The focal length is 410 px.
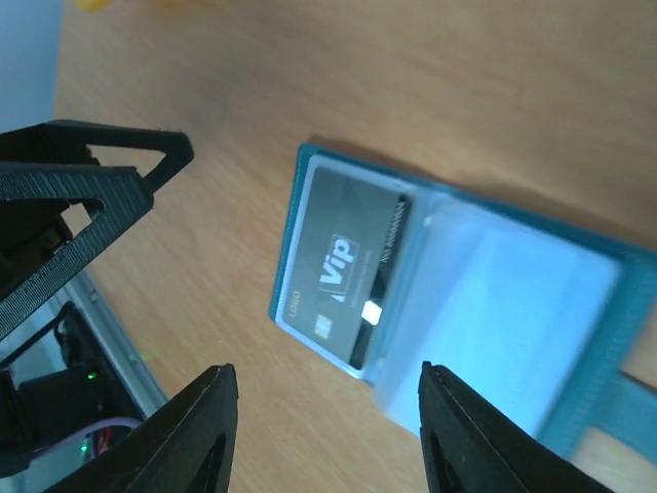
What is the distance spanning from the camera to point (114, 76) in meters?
0.35

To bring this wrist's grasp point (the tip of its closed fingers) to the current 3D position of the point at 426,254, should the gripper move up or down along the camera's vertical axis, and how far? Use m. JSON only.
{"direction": "up", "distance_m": 0.030}

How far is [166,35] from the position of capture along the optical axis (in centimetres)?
29.0

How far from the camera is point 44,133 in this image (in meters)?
0.21

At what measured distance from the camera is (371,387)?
200 mm

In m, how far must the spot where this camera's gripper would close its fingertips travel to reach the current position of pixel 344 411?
0.13

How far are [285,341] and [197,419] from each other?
17.1 centimetres

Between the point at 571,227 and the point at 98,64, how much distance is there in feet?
1.33

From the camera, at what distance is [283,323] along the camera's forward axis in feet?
0.71

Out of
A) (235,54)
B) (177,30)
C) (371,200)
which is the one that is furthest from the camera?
(177,30)

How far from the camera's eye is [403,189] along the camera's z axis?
0.17 m

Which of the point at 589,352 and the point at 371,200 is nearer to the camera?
the point at 589,352

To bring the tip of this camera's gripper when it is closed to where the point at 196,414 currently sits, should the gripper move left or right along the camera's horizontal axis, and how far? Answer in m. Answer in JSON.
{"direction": "left", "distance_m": 0.023}

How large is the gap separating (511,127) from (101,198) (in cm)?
14.7

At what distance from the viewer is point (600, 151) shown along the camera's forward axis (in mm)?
131

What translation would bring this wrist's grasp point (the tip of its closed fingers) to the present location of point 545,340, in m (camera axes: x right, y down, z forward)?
(0.072, -0.002, 0.038)

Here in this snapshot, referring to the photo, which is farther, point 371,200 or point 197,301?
point 197,301

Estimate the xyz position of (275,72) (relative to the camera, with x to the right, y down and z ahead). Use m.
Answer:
(-0.028, -0.094, 0.222)

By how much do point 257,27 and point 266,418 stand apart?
0.24 meters

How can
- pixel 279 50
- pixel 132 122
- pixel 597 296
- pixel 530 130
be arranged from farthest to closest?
1. pixel 132 122
2. pixel 279 50
3. pixel 530 130
4. pixel 597 296

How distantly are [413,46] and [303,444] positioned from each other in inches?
8.55

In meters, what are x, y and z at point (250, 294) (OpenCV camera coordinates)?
(-0.047, 0.032, 0.254)

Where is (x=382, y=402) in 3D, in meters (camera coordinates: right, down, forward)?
(0.025, 0.070, 0.177)

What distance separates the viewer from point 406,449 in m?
0.19

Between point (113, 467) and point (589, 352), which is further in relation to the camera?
point (589, 352)

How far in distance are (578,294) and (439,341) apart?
0.05m

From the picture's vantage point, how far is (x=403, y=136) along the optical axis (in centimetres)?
17.6
